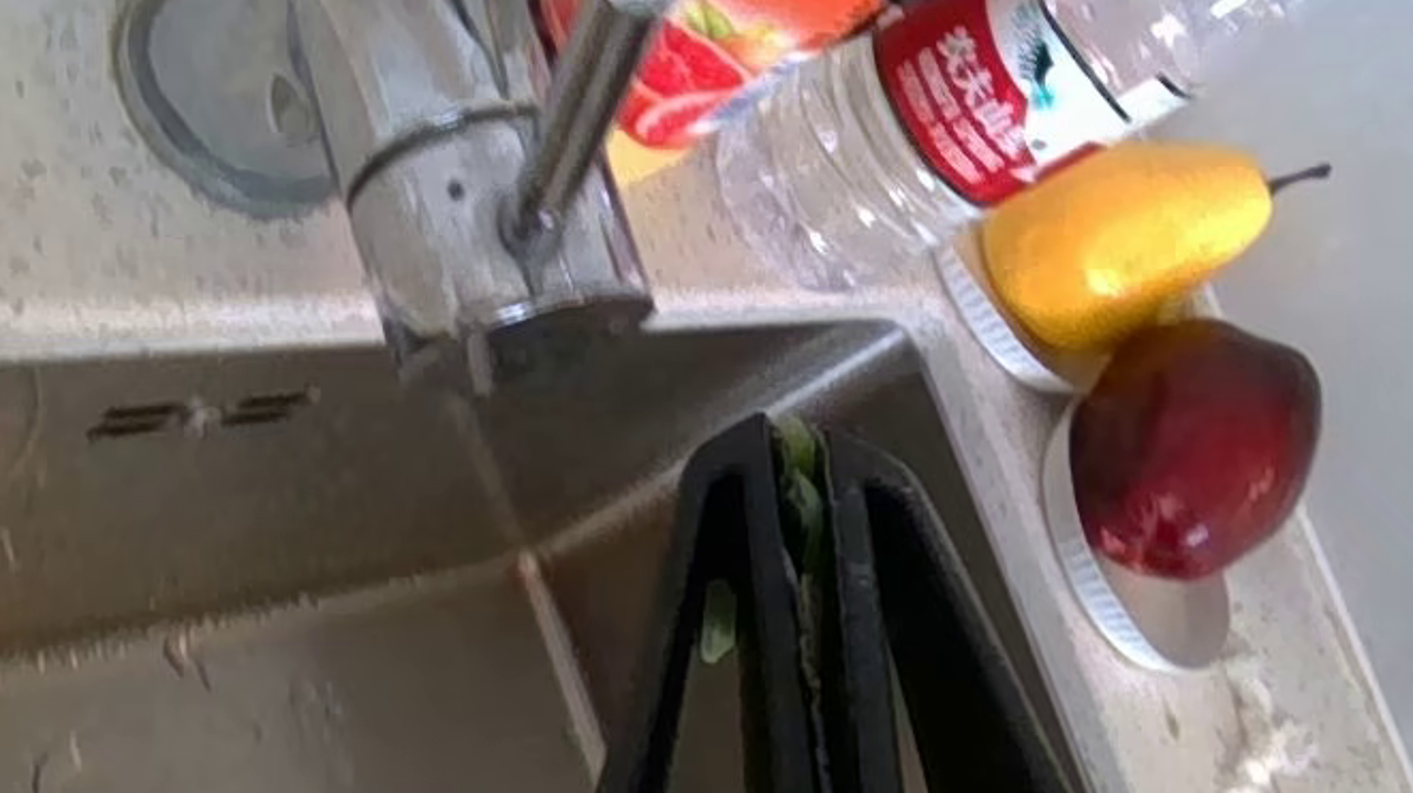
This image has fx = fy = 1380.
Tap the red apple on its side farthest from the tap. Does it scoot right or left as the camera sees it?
left
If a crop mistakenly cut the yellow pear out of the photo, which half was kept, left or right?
left
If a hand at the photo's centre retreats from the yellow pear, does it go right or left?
left
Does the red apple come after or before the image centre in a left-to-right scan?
after
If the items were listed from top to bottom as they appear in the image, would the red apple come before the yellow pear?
no
